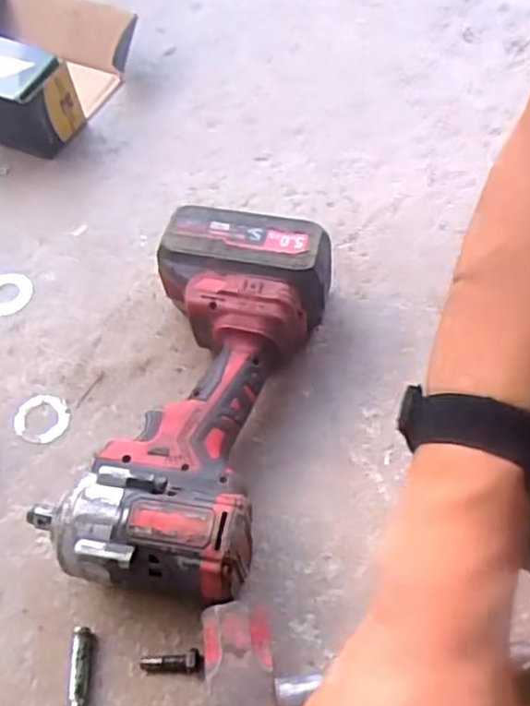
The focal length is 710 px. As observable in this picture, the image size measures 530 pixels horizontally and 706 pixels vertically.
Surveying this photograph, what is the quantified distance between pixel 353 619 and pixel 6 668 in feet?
0.709

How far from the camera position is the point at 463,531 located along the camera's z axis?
262 mm

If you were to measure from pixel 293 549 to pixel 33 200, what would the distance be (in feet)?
1.293

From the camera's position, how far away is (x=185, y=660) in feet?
1.363

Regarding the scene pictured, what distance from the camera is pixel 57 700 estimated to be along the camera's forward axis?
0.418m

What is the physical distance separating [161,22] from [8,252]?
0.330 m

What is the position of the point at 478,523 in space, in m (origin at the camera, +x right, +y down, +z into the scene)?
(0.079, 0.063, 0.261)

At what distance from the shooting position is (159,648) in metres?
0.431

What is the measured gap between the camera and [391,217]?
600mm

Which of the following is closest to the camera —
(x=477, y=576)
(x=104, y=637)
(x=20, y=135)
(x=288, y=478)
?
(x=477, y=576)

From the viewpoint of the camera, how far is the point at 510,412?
10.71 inches

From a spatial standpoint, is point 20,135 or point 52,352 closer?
point 52,352

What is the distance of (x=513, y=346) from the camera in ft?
0.911

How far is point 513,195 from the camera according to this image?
284 mm

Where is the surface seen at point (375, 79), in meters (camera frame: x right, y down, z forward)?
(0.110, -0.271, 0.716)

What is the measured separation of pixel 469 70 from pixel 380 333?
31.8 cm

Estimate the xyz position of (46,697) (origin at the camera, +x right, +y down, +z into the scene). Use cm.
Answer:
(-13.1, 20.7, 41.9)

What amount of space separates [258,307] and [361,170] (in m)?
0.223

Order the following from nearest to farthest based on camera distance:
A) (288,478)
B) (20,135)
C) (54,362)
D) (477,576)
(477,576) → (288,478) → (54,362) → (20,135)

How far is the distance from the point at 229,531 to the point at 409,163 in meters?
0.384

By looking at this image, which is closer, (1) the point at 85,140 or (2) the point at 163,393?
(2) the point at 163,393

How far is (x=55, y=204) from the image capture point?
25.07 inches

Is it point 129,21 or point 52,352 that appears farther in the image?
point 129,21
